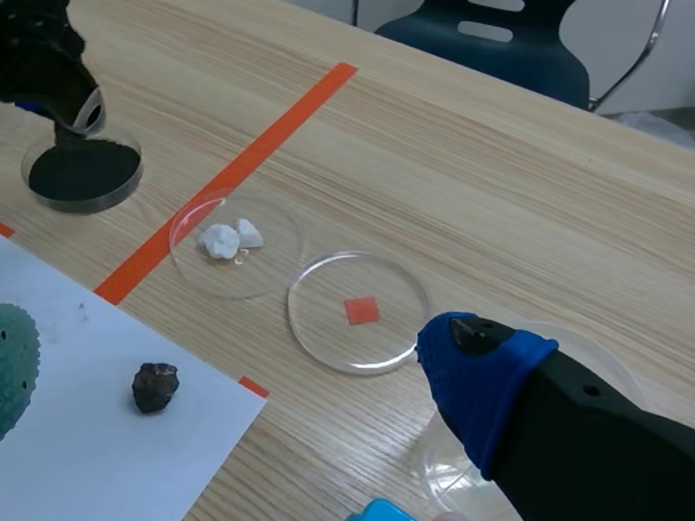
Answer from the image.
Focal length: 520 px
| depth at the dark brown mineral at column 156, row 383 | 28.9 cm |
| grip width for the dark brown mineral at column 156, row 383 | 2.5 cm |
